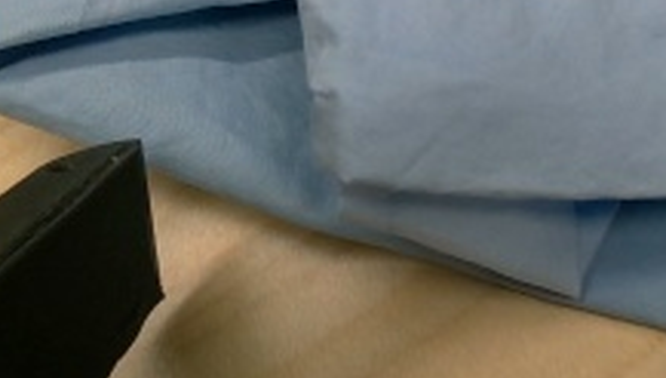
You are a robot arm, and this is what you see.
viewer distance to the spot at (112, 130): 98mm
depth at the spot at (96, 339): 78mm
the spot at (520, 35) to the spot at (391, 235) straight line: 34mm
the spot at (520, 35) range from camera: 90mm
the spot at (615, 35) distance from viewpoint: 90mm
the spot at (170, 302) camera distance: 107mm
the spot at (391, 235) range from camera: 98mm
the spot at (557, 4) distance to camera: 92mm
